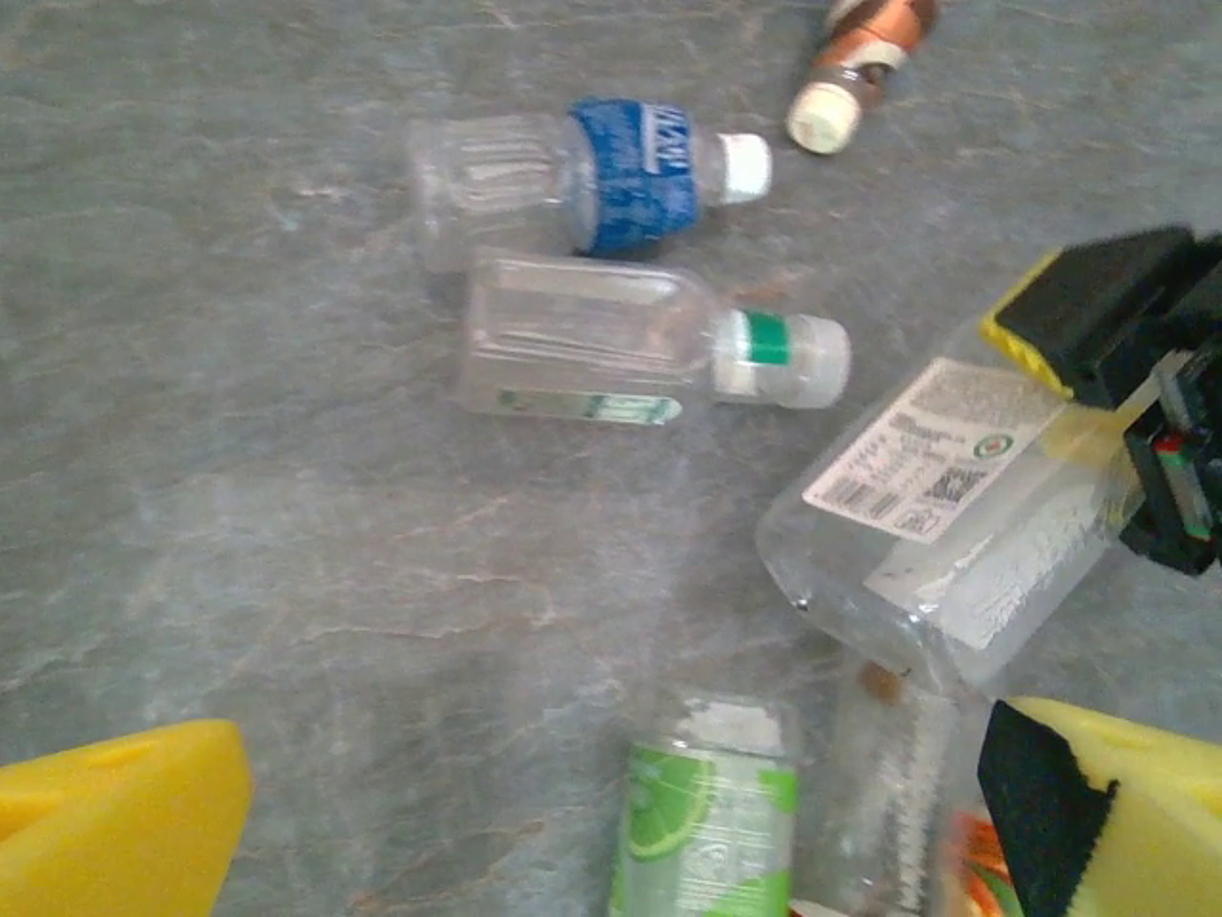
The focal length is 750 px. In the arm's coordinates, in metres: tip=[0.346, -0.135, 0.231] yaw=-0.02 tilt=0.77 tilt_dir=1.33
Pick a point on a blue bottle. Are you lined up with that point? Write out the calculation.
Blue bottle: pixel (619, 172)
Spot straight below the gripper: (504, 707)
Error right in the picture ≈ 0.038 m
Error up in the picture ≈ 0.208 m
Picture right, in the arm's axes = (cos(yaw), sin(yaw)) = (cos(-0.02), sin(-0.02)) = (1.000, -0.020)
Picture up, in the arm's axes = (-sin(yaw), cos(yaw)) = (0.020, 1.000)
Move = error right · picture right + error up · picture up = 0.038 · (1.000, -0.020) + 0.208 · (0.020, 1.000) = (0.042, 0.207) m
Goal = tip + move = (0.346, -0.135) + (0.042, 0.207) = (0.388, 0.072) m
Length of the move = √(0.042² + 0.207²) = 0.211 m
Lined up (within 0.02 m)? 0.211 ≥ 0.02, so no
